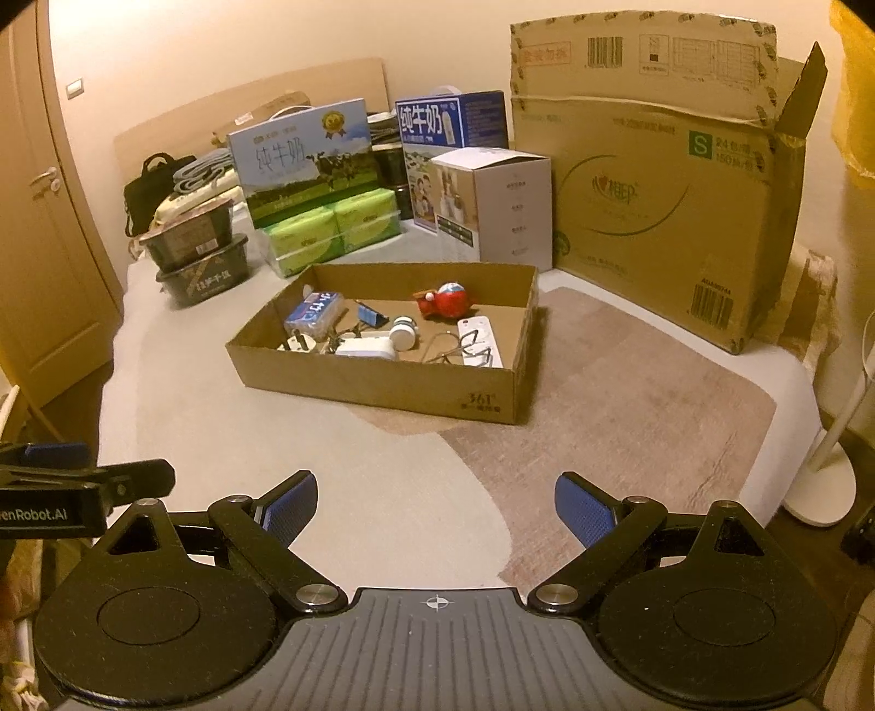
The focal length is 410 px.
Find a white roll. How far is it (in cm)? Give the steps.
Pixel: (404, 331)
Edges: (396, 318), (411, 349)
Apparent span = sqrt((411 - 396)^2 + (349 - 318)^2) = 34 px
Physical span: about 4.0 cm
Depth = focal length * physical span / apparent span = 410 * 4.0 / 34 = 48.2 cm
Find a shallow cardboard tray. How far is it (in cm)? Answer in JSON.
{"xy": [383, 383], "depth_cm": 39.3}
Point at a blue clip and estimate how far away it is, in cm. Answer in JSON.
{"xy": [371, 314], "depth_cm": 53.2}
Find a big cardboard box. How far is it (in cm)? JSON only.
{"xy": [656, 186], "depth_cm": 39.4}
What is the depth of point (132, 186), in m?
1.192
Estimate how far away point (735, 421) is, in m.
0.333
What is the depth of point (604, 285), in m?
0.549
